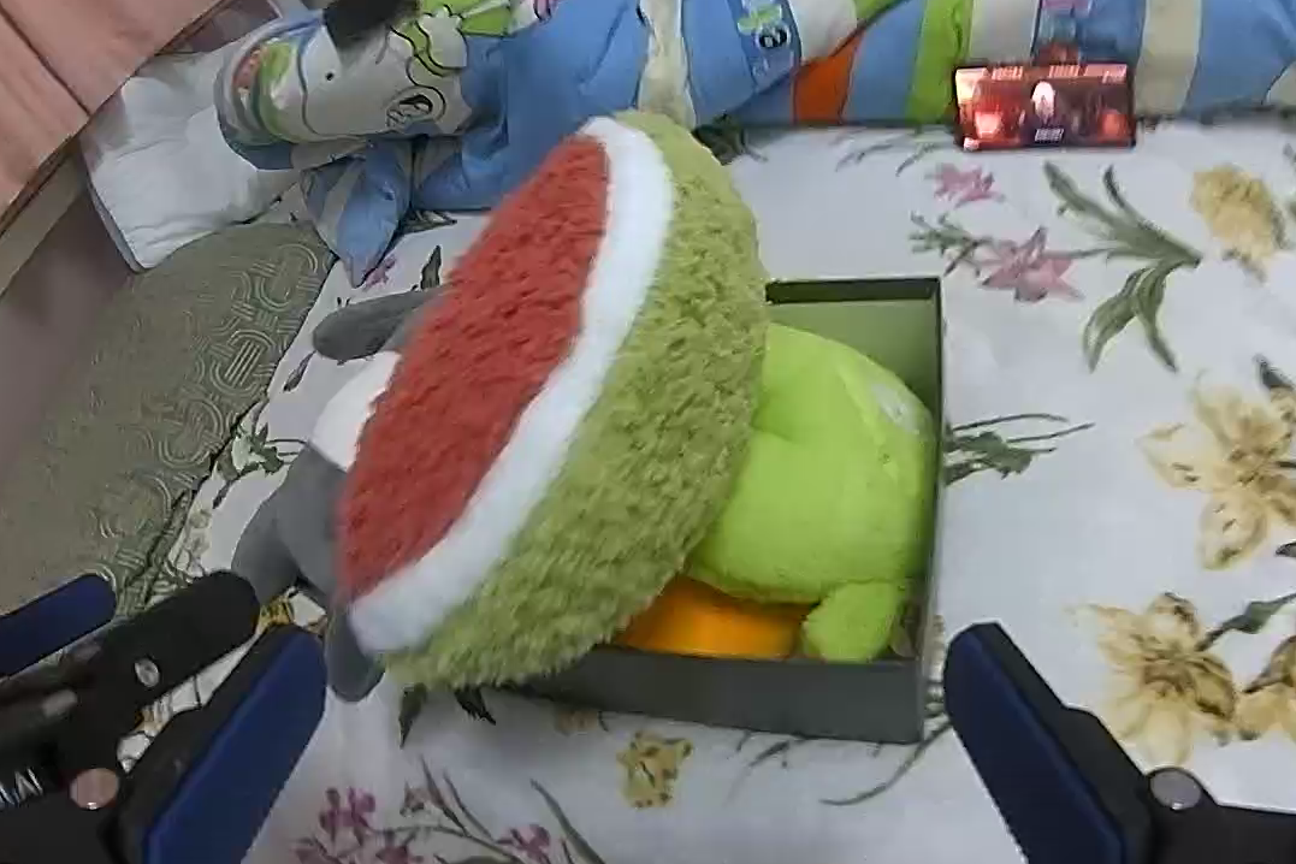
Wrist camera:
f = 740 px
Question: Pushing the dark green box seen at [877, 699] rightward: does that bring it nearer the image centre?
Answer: no

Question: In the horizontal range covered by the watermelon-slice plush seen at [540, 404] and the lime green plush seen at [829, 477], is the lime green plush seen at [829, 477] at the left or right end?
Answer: right

